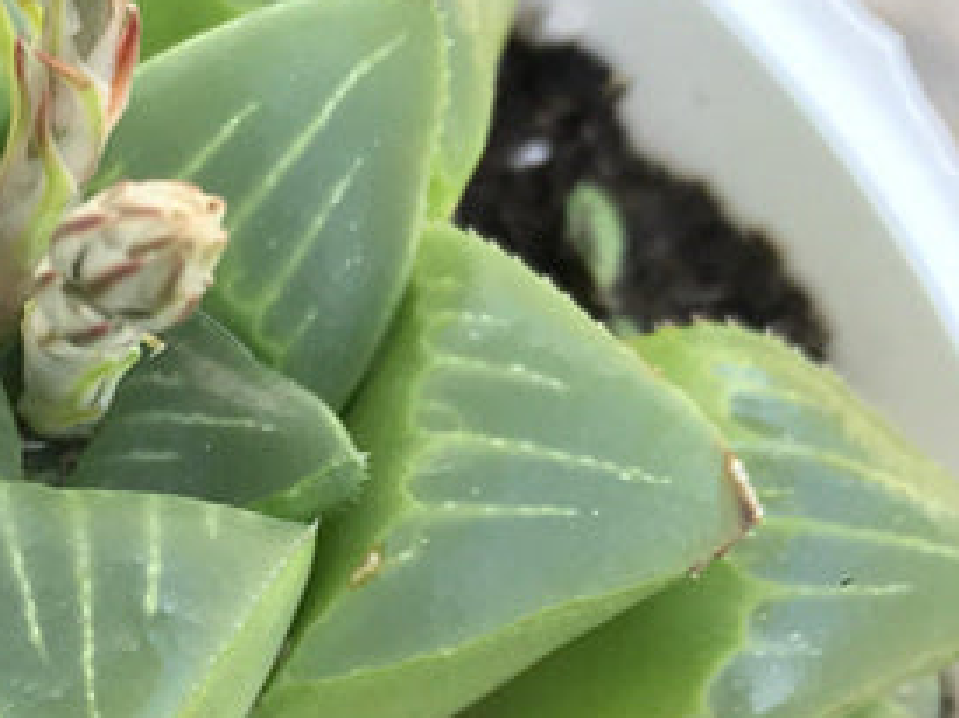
Prompt: Which object has the greater depth, the spot at pixel (211, 75) or the spot at pixel (897, 285)?
Response: The more distant is the spot at pixel (897, 285).

Prompt: I need to know: is the dried flower bud over 80mm from the camera?
Response: yes

Prompt: Is the spot at pixel (442, 607) in excess of 80mm from the lens?
Response: yes

Prompt: How far into the scene is the spot at pixel (649, 460), counting from the camera? Roughly is fine.
Response: It's about 154mm away.

Prompt: how far between the dried flower bud at (113, 295) and the spot at pixel (442, 607)
Roughly is fine.
Response: Roughly 23mm.

Prompt: Any idea how far the spot at pixel (211, 75) is from the spot at pixel (897, 285)? Roughly is fine.
Response: I'd say 51mm.

